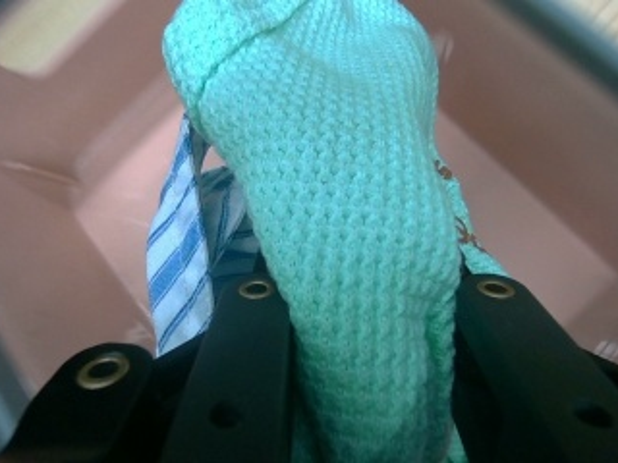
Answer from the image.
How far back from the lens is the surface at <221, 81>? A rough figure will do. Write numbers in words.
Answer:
Nine centimetres
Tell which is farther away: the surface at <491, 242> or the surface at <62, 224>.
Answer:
The surface at <62, 224>
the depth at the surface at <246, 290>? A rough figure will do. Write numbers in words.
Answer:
Eight centimetres
